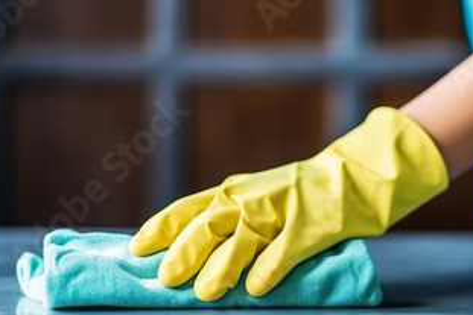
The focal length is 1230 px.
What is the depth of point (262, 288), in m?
0.779
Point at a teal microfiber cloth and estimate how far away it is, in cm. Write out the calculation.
Pixel: (142, 288)
Edges: (17, 273), (379, 288)
Size in pixels = √((379 - 17)² + (288 - 273)²) = 362 px
Actual size ≈ 23.1 cm
Depth = focal length × actual size / size in pixels = 1230 × 23.1 / 362 = 78.5 cm
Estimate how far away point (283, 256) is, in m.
0.774
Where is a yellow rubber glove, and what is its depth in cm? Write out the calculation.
Pixel: (294, 207)
Edges: (133, 253), (437, 149)
Size in pixels = √((437 - 133)² + (253 - 149)²) = 321 px
Actual size ≈ 21.4 cm
Depth = focal length × actual size / size in pixels = 1230 × 21.4 / 321 = 82.0 cm
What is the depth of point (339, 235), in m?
0.812
